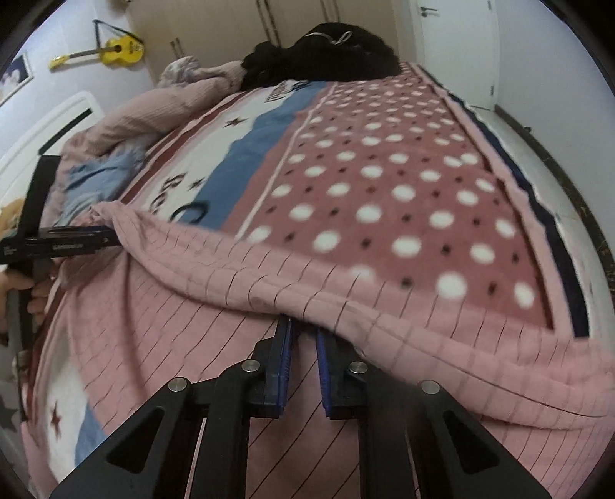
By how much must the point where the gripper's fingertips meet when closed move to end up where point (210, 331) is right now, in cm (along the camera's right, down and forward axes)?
(-6.2, 1.0, 1.5)

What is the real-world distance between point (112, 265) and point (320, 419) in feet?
0.945

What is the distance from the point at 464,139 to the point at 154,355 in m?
0.404

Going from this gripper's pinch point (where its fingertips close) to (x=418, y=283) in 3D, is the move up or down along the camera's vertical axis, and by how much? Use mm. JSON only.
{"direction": "up", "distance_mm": 23}

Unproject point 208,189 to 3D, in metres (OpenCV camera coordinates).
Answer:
(-0.117, -0.091, 0.273)

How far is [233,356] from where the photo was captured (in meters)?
0.129

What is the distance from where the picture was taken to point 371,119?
292 mm

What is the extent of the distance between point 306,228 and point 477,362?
0.492 feet

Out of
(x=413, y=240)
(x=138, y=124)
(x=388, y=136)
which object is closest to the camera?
(x=413, y=240)

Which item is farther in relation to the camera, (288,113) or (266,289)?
(288,113)

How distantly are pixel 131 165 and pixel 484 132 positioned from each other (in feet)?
2.377

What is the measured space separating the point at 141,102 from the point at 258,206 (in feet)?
2.504

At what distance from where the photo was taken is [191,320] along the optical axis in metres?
0.153

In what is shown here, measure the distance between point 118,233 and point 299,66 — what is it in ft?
2.293

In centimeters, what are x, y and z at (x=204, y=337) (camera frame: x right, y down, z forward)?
(-6.4, 5.0, 14.2)

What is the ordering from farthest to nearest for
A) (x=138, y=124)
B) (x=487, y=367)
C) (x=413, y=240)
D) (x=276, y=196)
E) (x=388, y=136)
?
1. (x=138, y=124)
2. (x=388, y=136)
3. (x=276, y=196)
4. (x=413, y=240)
5. (x=487, y=367)

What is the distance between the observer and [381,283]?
0.137 metres

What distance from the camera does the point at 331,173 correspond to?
22.2cm

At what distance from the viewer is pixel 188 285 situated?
16.3 cm

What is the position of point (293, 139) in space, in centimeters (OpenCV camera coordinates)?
(-1.2, -17.0, 29.8)

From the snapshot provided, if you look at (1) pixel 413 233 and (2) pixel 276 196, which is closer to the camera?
(1) pixel 413 233

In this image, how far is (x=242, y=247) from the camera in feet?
0.608

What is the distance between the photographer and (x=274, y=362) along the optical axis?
80mm

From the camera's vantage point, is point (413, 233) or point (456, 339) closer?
point (456, 339)

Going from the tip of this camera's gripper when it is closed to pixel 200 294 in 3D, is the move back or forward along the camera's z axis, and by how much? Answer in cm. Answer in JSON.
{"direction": "forward", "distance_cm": 2.7}

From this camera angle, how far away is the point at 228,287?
144 millimetres

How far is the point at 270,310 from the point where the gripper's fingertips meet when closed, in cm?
2.1
